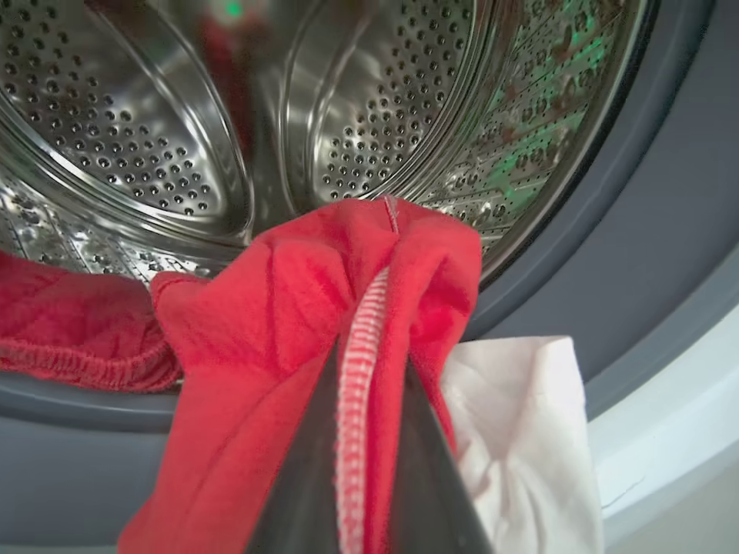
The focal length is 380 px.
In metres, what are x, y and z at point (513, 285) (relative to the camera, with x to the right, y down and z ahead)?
(0.060, 0.004, 0.154)

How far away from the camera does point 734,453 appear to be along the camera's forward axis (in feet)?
0.452

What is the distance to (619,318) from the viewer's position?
11.4 cm

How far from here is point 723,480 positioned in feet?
0.468

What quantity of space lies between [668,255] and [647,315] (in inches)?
0.71

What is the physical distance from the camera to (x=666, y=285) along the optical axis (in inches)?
3.98

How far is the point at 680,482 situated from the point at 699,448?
0.79 inches

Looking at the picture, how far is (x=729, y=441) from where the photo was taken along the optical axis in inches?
5.35

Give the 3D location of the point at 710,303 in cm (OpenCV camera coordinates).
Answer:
(8.8, 0.7, 9.2)

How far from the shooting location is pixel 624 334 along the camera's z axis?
0.111m

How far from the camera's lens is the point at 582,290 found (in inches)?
4.98

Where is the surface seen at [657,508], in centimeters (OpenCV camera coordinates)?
(12.2, 9.9, 15.3)

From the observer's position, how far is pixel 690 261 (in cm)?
9.5

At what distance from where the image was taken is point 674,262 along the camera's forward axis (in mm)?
100
